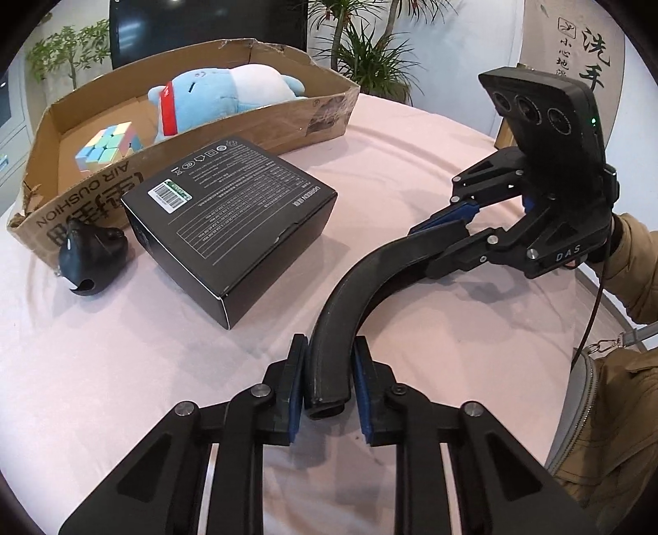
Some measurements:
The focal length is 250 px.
Estimate the distance from the camera to pixel x=350, y=336. Answer in centimeters.
Roughly 11 centimetres from the viewpoint.
Where in the image do you see the pink tablecloth, and how far from the camera (in centimeters)?
x=123, y=390, 9 centimetres
